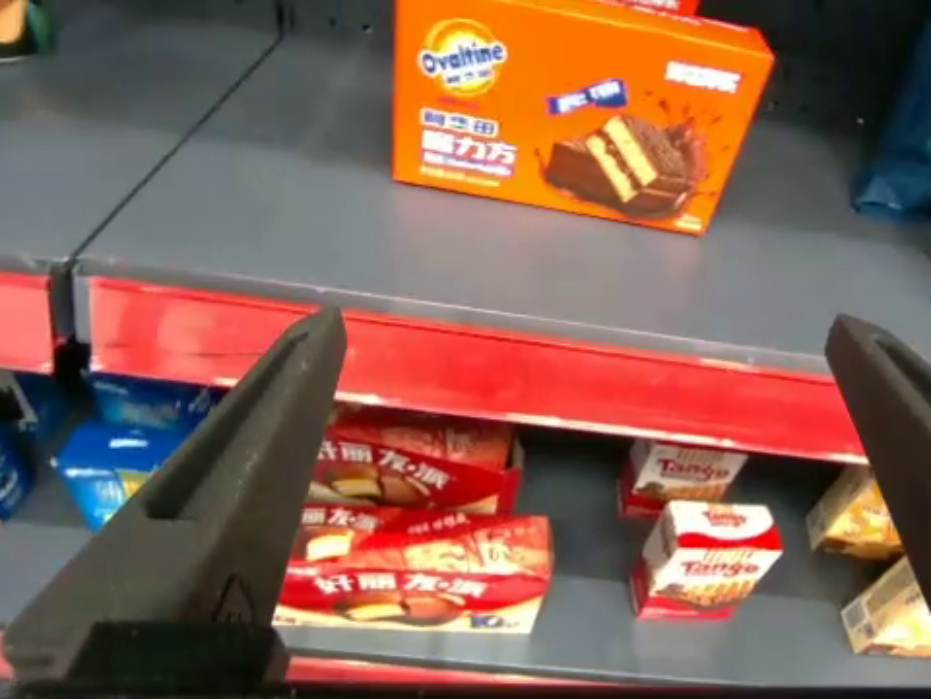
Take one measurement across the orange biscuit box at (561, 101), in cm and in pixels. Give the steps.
True size: about 17.9 cm
Edges: (395, 71), (744, 135)
Size in the image = sqrt((744 - 395)^2 + (135 - 71)^2) = 355 px
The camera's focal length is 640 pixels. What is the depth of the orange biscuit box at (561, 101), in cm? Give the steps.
Distance from the camera = focal length * true size / size in the image = 640 * 17.9 / 355 = 32.3 cm
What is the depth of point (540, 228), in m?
0.335
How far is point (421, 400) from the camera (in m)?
0.283
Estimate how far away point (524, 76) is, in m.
0.311
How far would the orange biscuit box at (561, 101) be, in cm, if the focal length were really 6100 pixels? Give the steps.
Distance from the camera = focal length * true size / size in the image = 6100 * 17.9 / 355 = 307.6 cm
